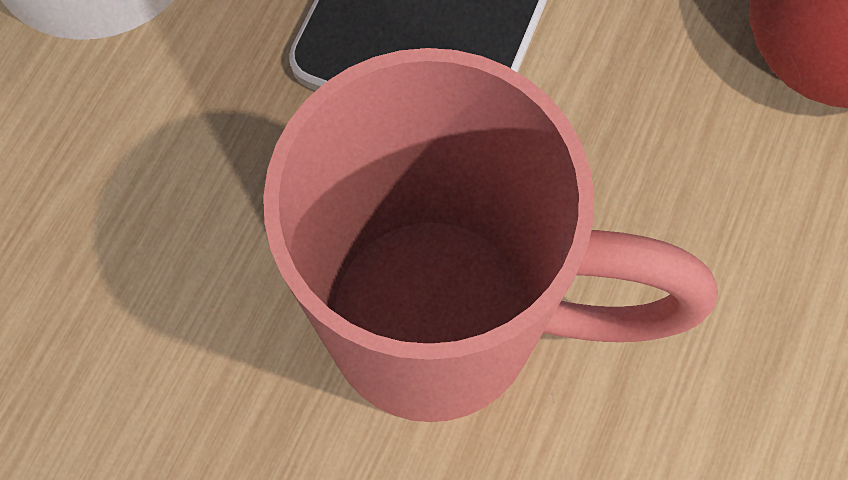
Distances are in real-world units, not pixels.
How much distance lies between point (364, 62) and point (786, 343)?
0.169m

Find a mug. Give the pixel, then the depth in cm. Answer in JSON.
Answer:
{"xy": [452, 232], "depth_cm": 28.6}

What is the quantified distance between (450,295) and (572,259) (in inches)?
4.29

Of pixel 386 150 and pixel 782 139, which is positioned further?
pixel 782 139

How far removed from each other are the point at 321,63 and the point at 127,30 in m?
0.072

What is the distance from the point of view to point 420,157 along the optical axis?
0.772 feet

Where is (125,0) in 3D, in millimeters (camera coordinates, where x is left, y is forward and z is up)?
(99, 299, 79)

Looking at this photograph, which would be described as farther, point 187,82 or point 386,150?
point 187,82

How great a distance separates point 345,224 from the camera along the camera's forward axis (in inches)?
9.90

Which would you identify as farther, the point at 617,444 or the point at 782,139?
the point at 782,139

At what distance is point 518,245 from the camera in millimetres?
261

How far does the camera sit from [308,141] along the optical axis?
0.624 ft

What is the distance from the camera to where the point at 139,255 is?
0.289 m

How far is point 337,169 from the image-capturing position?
0.217 m

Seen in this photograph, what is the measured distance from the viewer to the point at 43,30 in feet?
1.021

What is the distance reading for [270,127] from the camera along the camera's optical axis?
11.88 inches

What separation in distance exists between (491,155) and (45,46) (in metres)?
0.178

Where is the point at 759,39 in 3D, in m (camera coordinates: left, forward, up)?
(-0.105, 0.282, 0.063)
